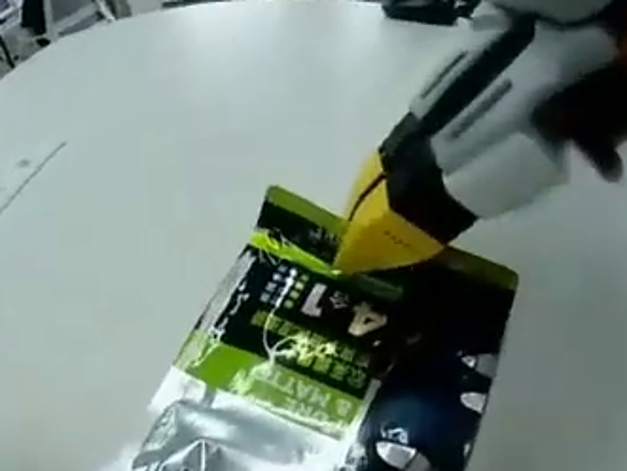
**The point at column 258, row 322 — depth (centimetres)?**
15.6 cm.

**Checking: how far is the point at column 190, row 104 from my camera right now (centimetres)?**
32.4 cm.

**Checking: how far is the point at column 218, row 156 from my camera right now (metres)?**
0.262 m.

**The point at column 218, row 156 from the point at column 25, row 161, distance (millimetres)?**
224 mm.

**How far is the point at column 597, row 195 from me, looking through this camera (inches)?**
9.1 in.

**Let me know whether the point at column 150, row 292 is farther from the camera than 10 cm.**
Yes.

